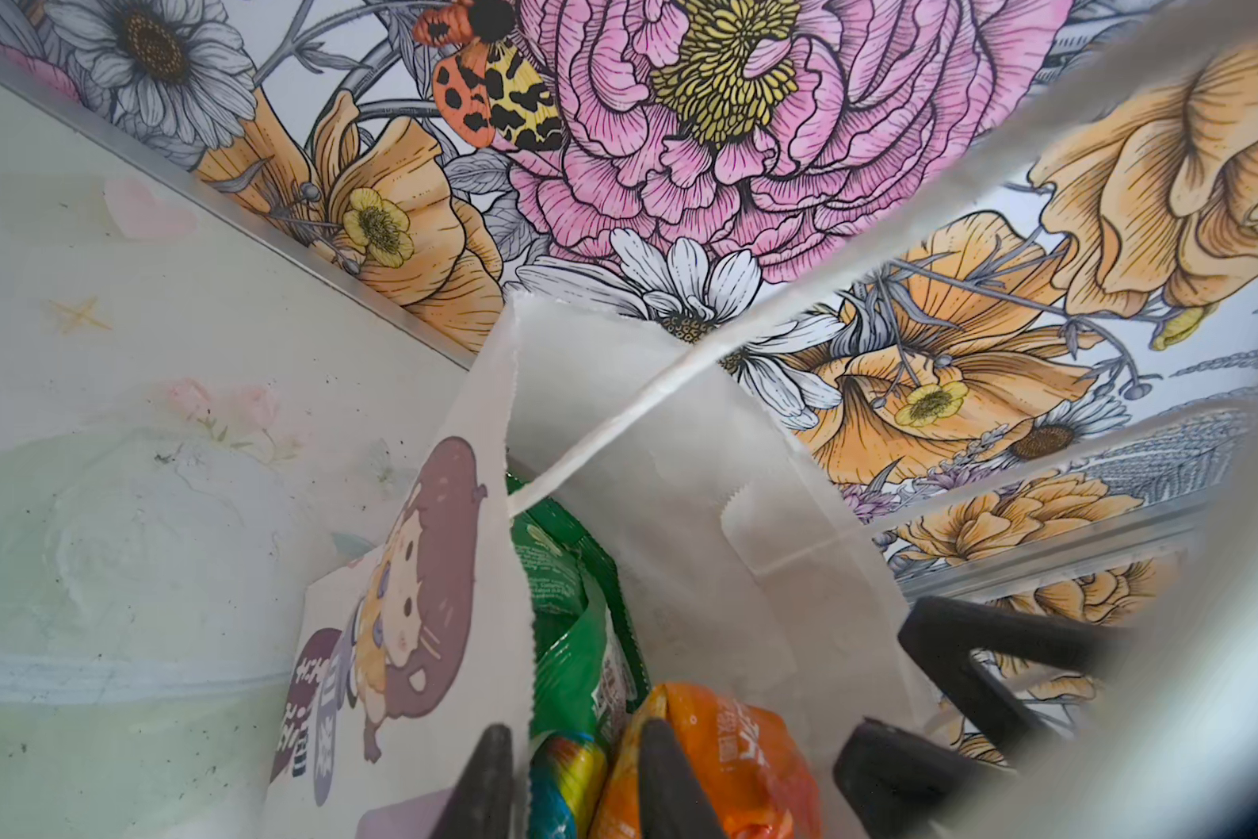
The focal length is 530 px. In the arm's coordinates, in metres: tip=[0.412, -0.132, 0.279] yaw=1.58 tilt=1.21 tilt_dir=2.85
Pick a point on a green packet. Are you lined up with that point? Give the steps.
Green packet: pixel (590, 668)
Going straight down, the gripper lands at: (388, 804)
Error right in the picture ≈ 0.050 m
Error up in the picture ≈ 0.037 m
Picture right, in the arm's axes = (cos(yaw), sin(yaw)) = (cos(1.58), sin(1.58)) = (-0.009, 1.000)
Picture up, in the arm's axes = (-sin(yaw), cos(yaw)) = (-1.000, -0.009)
Move = error right × picture right + error up × picture up = 0.050 × (-0.009, 1.000) + 0.037 × (-1.000, -0.009) = (-0.037, 0.050) m
Goal = tip + move = (0.412, -0.132) + (-0.037, 0.050) = (0.375, -0.082) m
Distance to move = √((-0.037)² + 0.050²) = 0.062 m
Lined up (within 0.02 m)? 0.062 ≥ 0.02, so no
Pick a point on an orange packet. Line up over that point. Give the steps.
Orange packet: pixel (737, 744)
Going straight down, the gripper lands at: (388, 804)
Error right in the picture ≈ 0.069 m
Error up in the picture ≈ 0.011 m
Picture right, in the arm's axes = (cos(yaw), sin(yaw)) = (cos(1.58), sin(1.58)) = (-0.009, 1.000)
Picture up, in the arm's axes = (-sin(yaw), cos(yaw)) = (-1.000, -0.009)
Move = error right × picture right + error up × picture up = 0.069 × (-0.009, 1.000) + 0.011 × (-1.000, -0.009) = (-0.012, 0.069) m
Goal = tip + move = (0.412, -0.132) + (-0.012, 0.069) = (0.400, -0.063) m
Distance to move = √((-0.012)² + 0.069²) = 0.070 m
Lined up to begin with (within 0.02 m)? 0.070 ≥ 0.02, so no
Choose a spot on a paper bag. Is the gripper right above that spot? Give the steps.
Paper bag: pixel (705, 499)
Going straight down, the gripper lands at: (388, 804)
Error right in the picture ≈ 0.111 m
Error up in the picture ≈ 0.115 m
Picture right, in the arm's axes = (cos(yaw), sin(yaw)) = (cos(1.58), sin(1.58)) = (-0.009, 1.000)
Picture up, in the arm's axes = (-sin(yaw), cos(yaw)) = (-1.000, -0.009)
Move = error right × picture right + error up × picture up = 0.111 × (-0.009, 1.000) + 0.115 × (-1.000, -0.009) = (-0.116, 0.110) m
Goal = tip + move = (0.412, -0.132) + (-0.116, 0.110) = (0.296, -0.022) m
Distance to move = √((-0.116)² + 0.110²) = 0.160 m
Lined up (within 0.02 m)? 0.160 ≥ 0.02, so no
